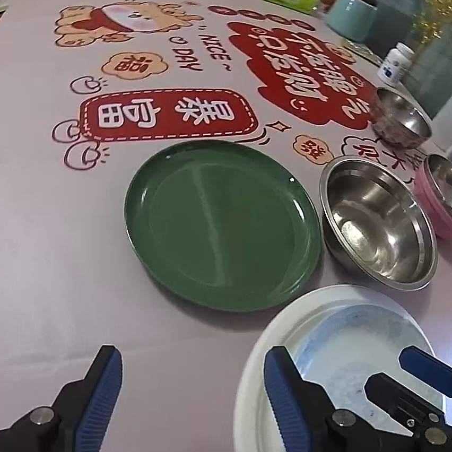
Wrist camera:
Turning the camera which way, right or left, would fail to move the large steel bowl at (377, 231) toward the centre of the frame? left
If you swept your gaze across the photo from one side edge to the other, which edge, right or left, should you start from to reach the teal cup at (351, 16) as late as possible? left
